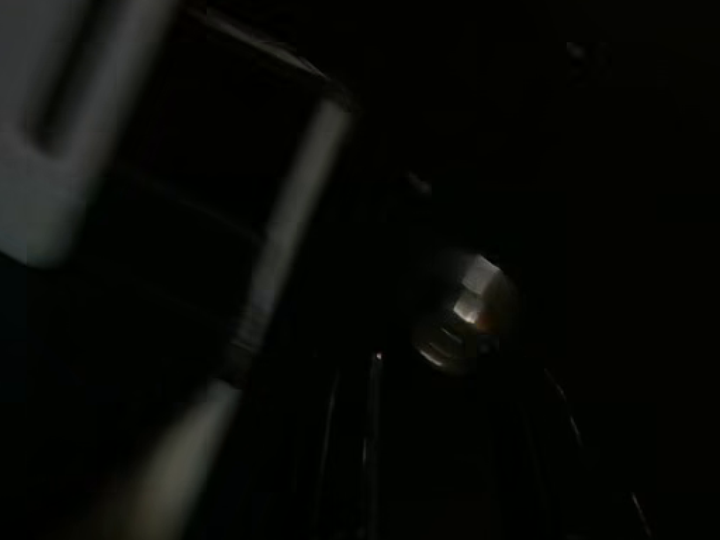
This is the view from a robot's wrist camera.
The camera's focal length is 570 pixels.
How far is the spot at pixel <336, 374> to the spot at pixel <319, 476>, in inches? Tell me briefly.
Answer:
roughly 0.6 inches
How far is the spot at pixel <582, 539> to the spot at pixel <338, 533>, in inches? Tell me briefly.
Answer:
roughly 1.1 inches
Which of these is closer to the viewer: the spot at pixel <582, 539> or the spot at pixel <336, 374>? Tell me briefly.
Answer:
It's the spot at pixel <582, 539>.
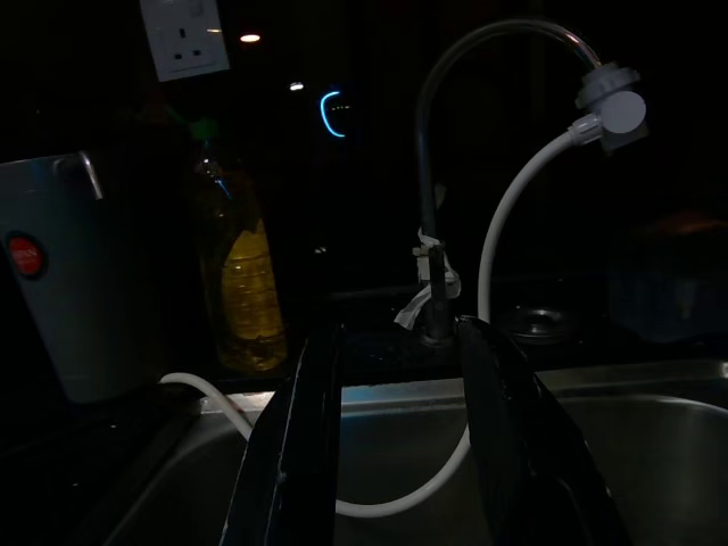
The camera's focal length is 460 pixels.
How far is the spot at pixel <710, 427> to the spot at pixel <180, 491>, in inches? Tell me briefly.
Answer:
roughly 18.2 inches
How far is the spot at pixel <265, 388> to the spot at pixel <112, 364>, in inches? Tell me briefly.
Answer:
roughly 6.0 inches
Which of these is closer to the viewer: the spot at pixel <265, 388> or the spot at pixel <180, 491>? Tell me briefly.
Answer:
It's the spot at pixel <180, 491>.
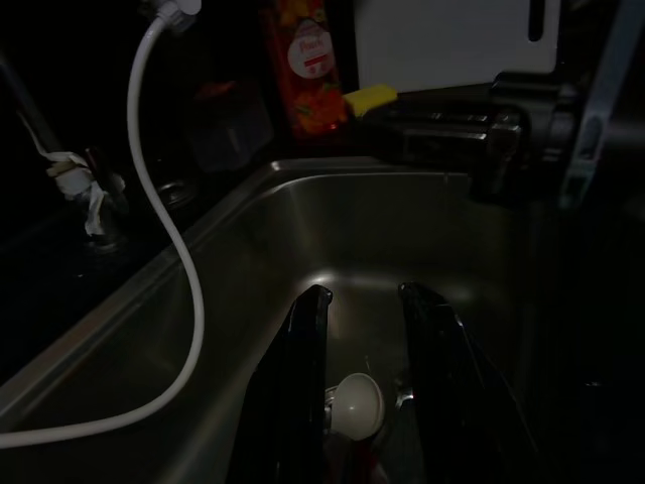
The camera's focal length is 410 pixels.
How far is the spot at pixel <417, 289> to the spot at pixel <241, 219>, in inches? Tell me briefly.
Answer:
roughly 19.2 inches
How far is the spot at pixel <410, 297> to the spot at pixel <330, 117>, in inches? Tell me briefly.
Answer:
roughly 23.1 inches
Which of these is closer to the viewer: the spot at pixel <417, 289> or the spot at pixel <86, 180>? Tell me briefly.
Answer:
It's the spot at pixel <417, 289>.
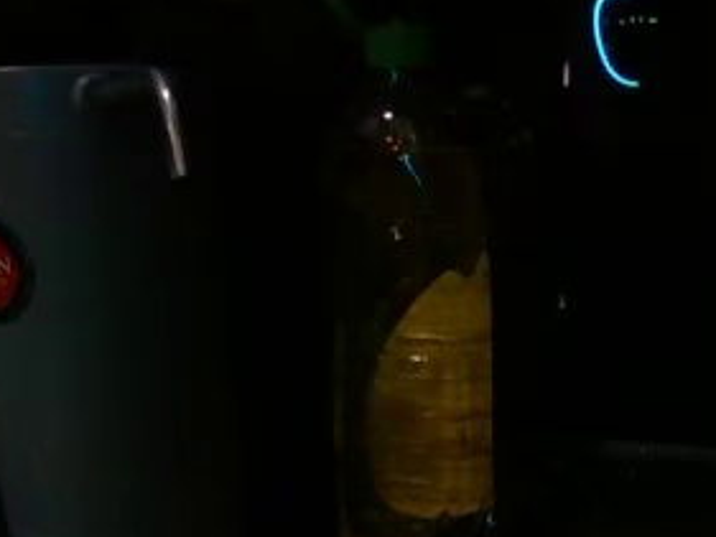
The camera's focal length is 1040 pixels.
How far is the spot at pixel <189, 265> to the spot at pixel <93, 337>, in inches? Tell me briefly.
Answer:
roughly 2.1 inches
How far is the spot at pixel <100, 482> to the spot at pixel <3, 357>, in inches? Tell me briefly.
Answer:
roughly 2.7 inches
